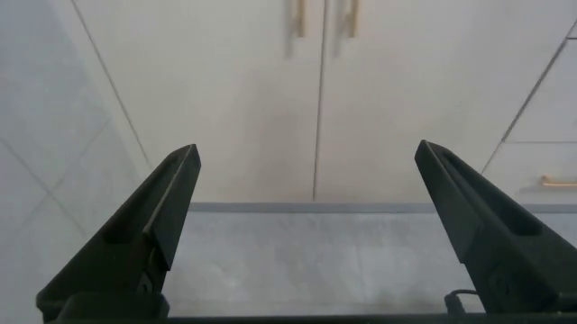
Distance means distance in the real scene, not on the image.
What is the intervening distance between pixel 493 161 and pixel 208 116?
24.99 inches

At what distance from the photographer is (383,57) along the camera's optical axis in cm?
49.6

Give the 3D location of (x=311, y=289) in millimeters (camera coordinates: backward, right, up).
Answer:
(-713, 60, -301)

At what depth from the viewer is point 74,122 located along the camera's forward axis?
501 mm

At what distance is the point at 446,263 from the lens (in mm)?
750

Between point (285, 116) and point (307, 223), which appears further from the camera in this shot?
point (307, 223)

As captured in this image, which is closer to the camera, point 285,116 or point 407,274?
point 285,116

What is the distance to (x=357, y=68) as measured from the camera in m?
0.512

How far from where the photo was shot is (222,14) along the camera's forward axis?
454 millimetres

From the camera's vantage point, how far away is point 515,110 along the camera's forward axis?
0.560 m

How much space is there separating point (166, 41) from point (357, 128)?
1.273 ft

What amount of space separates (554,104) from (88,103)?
0.873 meters

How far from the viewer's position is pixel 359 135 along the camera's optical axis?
2.020 feet

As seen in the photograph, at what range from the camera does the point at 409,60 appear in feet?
1.637

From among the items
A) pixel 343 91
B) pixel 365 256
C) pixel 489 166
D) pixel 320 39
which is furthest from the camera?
pixel 365 256

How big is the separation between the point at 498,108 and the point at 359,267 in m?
0.475

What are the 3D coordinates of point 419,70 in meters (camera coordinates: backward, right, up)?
(-0.511, 0.233, 0.168)

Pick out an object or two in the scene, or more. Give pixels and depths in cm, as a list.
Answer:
- double cabinet doors [315, 91]: 54.5 cm
